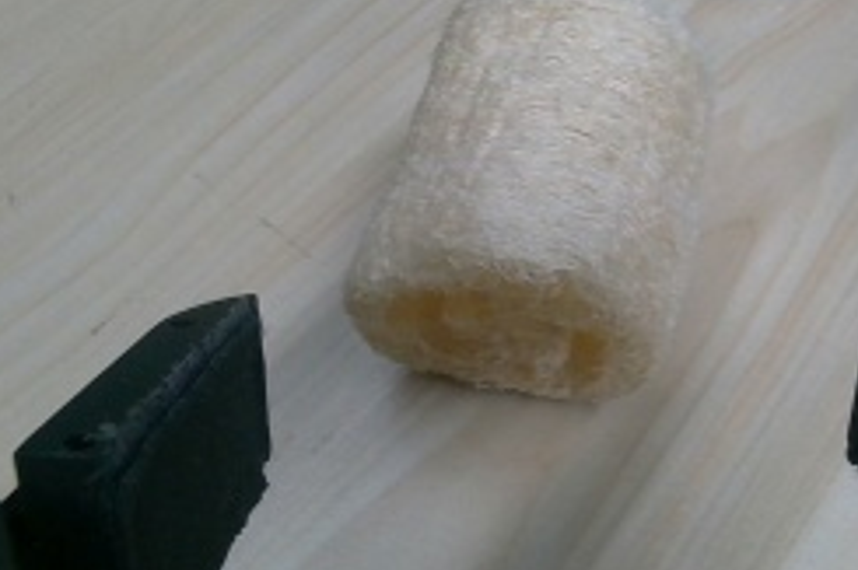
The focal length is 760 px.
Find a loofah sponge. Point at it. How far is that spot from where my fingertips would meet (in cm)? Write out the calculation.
Where the fingertips would meet: pixel (562, 334), depth ≈ 11.2 cm
Loofah sponge: pixel (541, 187), depth ≈ 12.8 cm
Forward = object depth − fingertip depth = 12.8 − 11.2 = 1.6 cm
Right of the fingertips ≈ -0.2 cm
Down from the fingertips ≈ -2.4 cm
Distance = √(forward² + right² + down²) = √(1.6² + (-0.2)² + (-2.4)²) = 2.9 cm
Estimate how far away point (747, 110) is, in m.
0.211
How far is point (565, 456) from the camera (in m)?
0.166
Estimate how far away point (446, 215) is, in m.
0.127
